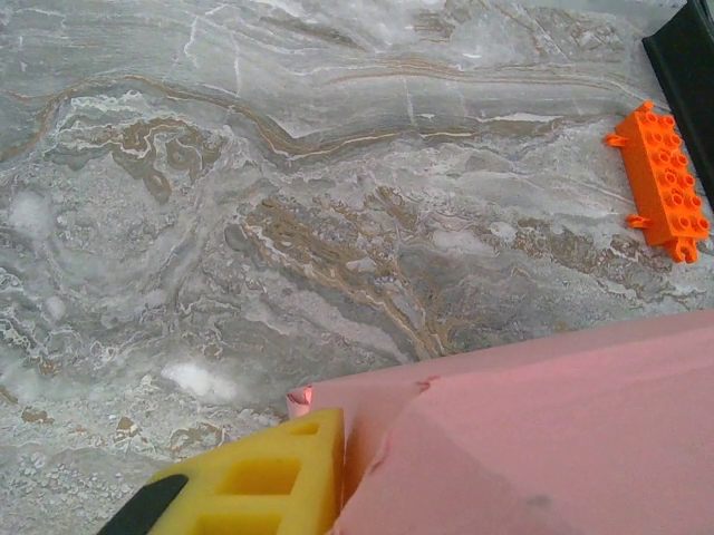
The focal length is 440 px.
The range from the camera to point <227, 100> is 10 inches.
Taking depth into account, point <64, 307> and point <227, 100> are 5 inches apart.
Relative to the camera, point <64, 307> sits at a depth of 8 inches.
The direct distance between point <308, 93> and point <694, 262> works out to 11 inches.
